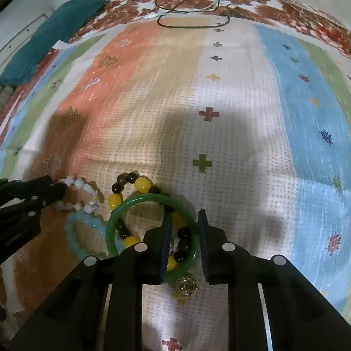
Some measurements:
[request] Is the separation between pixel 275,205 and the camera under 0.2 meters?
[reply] yes
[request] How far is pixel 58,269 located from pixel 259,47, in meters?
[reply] 0.417
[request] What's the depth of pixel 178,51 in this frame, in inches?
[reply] 8.0
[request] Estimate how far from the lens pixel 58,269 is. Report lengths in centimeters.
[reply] 12.3
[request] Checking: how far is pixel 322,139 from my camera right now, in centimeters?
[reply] 12.3
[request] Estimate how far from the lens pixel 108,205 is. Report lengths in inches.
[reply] 5.5
